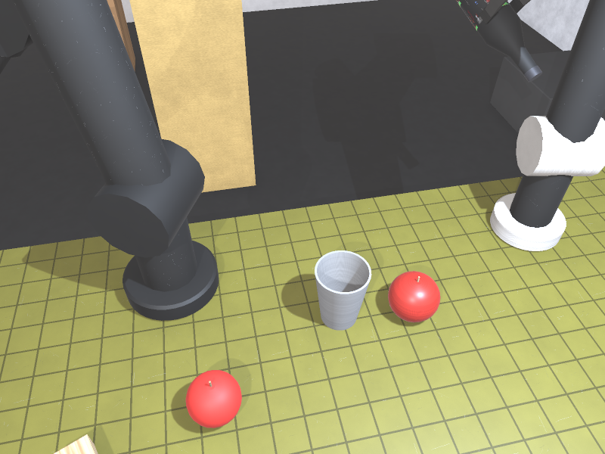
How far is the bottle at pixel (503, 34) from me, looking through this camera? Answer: 994mm
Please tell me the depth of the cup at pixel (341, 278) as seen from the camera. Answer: 738mm
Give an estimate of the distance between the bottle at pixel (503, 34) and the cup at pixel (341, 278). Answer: 627mm
